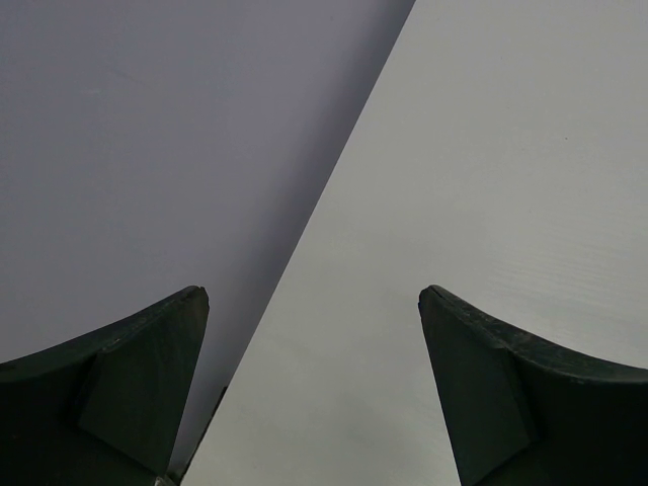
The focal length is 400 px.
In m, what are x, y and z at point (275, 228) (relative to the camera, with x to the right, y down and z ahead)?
(-0.049, -0.020, 0.383)

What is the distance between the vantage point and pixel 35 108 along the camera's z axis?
0.729ft

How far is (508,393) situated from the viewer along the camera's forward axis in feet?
0.270

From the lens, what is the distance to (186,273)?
0.325m

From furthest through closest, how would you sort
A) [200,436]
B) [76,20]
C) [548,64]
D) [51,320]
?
1. [200,436]
2. [548,64]
3. [51,320]
4. [76,20]

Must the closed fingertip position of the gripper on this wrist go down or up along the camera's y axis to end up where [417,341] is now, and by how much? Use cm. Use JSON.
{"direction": "down", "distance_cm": 4.6}

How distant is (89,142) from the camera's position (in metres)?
0.247

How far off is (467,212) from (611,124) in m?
0.107

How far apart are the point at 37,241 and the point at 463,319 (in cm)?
25.1

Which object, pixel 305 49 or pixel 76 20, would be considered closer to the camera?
pixel 76 20

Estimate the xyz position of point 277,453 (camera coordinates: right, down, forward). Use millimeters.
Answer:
(-35, 147, 283)

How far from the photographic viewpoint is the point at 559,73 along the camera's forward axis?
29.3 centimetres

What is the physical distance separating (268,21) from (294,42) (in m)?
0.031

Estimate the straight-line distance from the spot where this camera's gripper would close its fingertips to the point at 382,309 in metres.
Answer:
0.148

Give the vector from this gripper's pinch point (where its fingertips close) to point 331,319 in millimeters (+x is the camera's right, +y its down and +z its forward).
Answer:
(9, 38, 156)

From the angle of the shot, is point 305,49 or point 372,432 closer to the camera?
point 372,432

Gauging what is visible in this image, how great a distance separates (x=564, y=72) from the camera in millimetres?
292

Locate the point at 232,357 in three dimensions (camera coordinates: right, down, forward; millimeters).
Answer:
(-86, 99, 357)

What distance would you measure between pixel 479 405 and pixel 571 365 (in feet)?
0.099

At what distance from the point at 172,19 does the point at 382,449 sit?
0.316 metres

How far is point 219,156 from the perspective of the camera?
12.67 inches

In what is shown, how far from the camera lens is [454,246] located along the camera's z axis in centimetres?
28.0

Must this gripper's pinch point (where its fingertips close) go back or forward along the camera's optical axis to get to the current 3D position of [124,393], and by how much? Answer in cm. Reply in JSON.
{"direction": "back", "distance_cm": 6.3}

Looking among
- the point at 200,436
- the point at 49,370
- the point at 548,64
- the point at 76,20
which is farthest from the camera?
the point at 200,436

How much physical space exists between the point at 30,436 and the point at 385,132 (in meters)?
0.338

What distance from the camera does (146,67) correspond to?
26.2cm

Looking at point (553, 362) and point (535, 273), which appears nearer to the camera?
point (553, 362)
